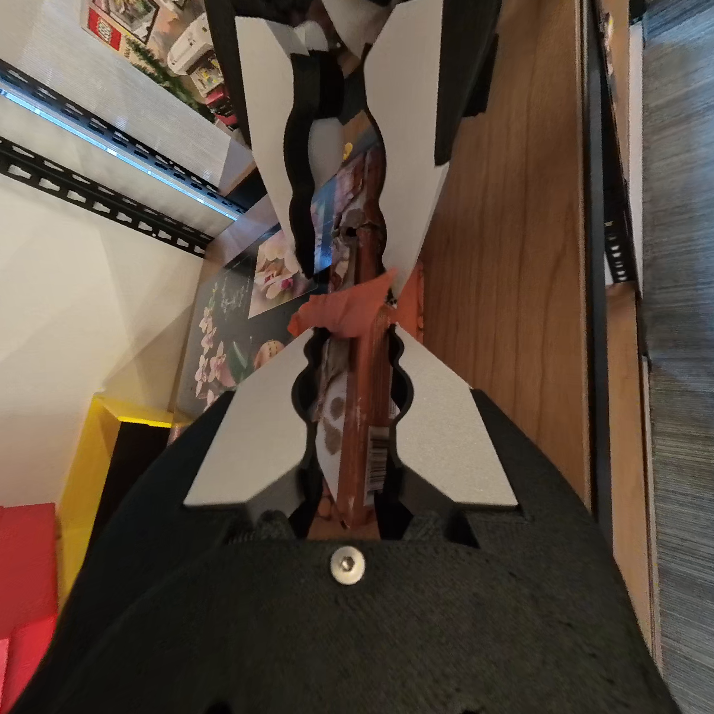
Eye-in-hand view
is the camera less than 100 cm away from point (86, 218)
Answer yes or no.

Yes

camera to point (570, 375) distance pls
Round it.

13 cm

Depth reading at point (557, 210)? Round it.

15 cm

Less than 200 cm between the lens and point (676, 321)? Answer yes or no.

Yes

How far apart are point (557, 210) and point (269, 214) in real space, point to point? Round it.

36 cm

